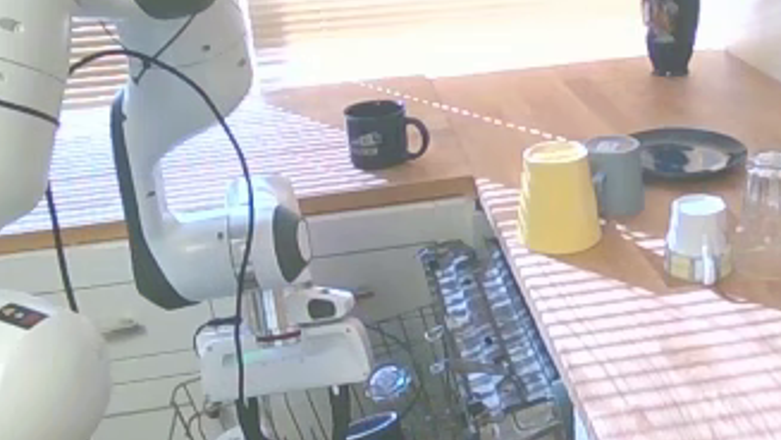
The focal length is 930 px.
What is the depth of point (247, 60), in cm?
85.1
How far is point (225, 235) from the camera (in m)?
0.967
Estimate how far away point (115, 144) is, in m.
0.872
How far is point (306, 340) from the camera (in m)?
1.091
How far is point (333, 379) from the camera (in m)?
1.091
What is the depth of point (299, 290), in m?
1.078
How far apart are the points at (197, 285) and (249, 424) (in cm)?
22.1
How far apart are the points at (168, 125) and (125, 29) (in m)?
0.096
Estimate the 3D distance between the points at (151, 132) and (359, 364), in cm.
37.4
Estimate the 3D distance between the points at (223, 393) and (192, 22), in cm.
48.7
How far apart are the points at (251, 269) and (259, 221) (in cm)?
5.0
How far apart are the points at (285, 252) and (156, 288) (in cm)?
13.5
